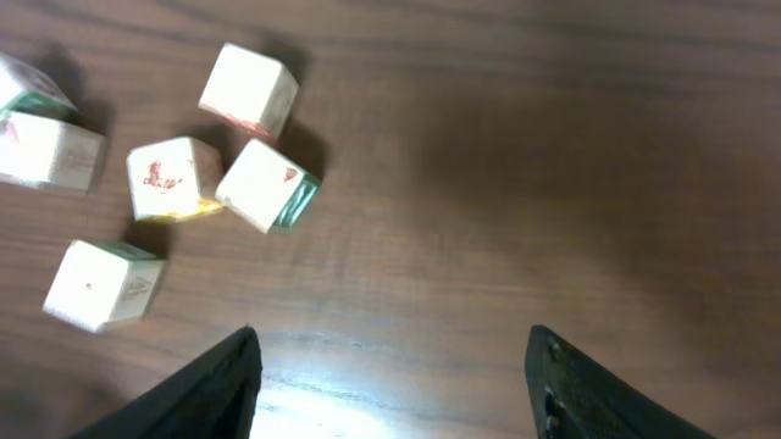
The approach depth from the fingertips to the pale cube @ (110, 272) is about 8.0 cm.
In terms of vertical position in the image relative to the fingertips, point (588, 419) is further down.
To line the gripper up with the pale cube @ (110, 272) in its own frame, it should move 12.7 cm left and 2.6 cm down.
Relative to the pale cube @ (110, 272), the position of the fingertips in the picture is lower.
